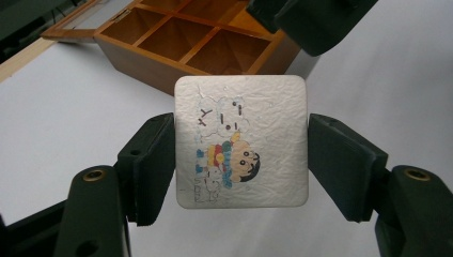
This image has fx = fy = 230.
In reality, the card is 5 cm wide.
